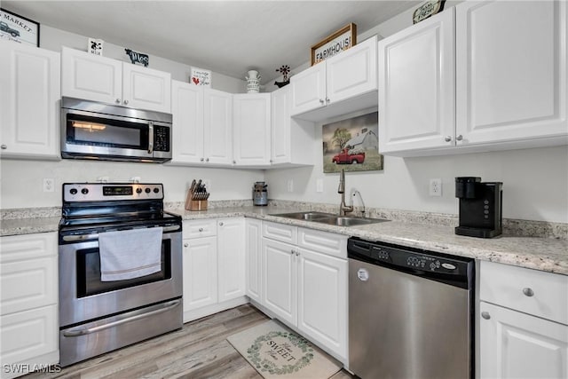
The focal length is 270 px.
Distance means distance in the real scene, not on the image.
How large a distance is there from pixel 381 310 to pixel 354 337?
0.30m

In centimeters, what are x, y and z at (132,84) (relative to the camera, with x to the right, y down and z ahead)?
(-128, -89, 226)

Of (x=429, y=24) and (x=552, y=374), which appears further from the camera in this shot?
(x=429, y=24)

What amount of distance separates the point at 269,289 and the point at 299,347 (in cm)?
52

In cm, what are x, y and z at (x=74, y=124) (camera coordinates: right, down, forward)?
(-158, -49, 201)

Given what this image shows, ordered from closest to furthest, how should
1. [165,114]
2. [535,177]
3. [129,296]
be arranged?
[535,177] → [129,296] → [165,114]

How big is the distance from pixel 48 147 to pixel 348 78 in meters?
2.25

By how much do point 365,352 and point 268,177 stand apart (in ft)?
7.49

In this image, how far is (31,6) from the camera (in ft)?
6.45

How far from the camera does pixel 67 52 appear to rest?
1.99 meters

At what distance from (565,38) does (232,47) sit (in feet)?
7.64

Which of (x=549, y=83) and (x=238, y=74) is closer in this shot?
(x=549, y=83)

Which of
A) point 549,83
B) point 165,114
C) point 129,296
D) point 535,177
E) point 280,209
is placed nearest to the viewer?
point 549,83

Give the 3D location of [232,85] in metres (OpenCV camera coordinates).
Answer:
(-0.63, -1.27, 3.27)

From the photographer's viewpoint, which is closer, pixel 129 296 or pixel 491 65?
pixel 491 65

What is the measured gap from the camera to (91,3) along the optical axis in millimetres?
1949

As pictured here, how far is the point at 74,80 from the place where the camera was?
2020mm

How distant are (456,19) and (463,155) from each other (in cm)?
78

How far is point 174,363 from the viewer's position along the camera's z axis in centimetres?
178

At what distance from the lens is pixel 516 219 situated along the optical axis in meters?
1.48

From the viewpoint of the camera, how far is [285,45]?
253 cm

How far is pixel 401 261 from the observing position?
1.32 metres

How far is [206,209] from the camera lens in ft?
9.35
